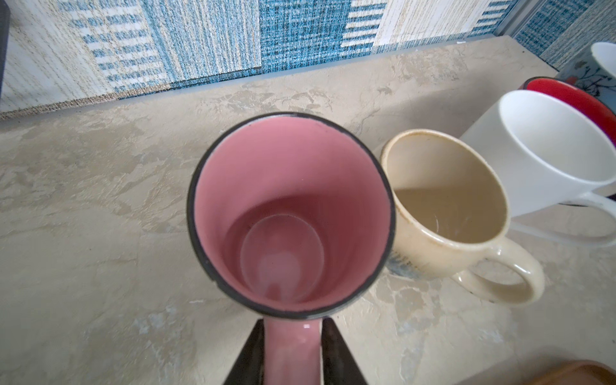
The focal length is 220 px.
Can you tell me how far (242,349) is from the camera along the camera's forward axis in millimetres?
74

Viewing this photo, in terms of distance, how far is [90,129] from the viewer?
0.24 metres

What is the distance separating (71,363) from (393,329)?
0.767 feet

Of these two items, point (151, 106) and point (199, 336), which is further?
point (151, 106)

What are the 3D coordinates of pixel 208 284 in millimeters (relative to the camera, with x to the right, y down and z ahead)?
(-72, 76, 177)

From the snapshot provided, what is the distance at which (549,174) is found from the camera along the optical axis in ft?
0.45

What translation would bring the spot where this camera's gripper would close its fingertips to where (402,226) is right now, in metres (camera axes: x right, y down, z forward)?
(0.063, -0.029, 0.032)

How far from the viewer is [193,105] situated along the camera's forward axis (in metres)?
0.27

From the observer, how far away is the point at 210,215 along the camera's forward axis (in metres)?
0.10

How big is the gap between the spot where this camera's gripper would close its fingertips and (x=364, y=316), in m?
0.11

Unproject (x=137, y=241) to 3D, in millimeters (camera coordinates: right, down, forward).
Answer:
(-136, 45, 187)

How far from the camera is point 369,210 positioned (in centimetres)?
10.3

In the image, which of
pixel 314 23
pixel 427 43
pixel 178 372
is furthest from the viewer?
pixel 427 43

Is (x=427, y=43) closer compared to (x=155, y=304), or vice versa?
(x=155, y=304)

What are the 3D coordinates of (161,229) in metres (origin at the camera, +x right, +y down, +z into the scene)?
(-0.120, 0.037, 0.194)

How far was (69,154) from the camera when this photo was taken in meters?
0.22

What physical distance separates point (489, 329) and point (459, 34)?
0.52 meters

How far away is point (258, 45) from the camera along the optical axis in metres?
0.31

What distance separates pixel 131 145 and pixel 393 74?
14.56 inches

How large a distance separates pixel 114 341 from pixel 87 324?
2.5 cm

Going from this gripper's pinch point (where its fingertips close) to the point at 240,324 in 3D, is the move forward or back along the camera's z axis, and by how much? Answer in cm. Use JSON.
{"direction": "forward", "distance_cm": 7.2}

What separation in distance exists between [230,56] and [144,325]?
303 millimetres

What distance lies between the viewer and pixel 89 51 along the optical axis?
0.779 feet

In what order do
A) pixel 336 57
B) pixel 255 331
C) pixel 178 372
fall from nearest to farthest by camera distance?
pixel 255 331
pixel 178 372
pixel 336 57

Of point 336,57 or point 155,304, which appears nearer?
point 155,304

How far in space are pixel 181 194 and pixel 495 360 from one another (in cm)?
30.1

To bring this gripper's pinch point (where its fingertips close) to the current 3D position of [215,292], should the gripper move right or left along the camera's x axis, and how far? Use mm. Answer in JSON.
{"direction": "left", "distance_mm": 64}
